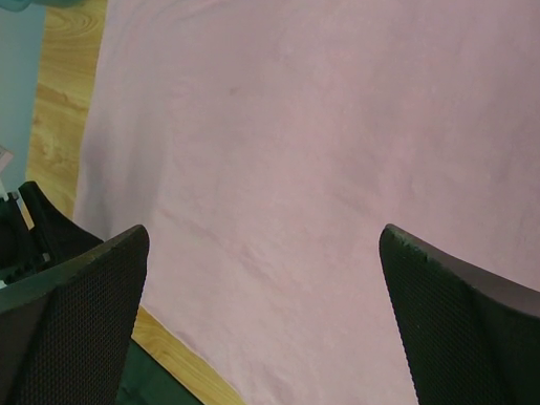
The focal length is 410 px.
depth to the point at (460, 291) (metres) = 0.09
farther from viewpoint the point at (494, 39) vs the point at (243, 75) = point at (243, 75)
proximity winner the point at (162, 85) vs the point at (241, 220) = point at (241, 220)
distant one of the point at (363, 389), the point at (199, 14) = point at (199, 14)
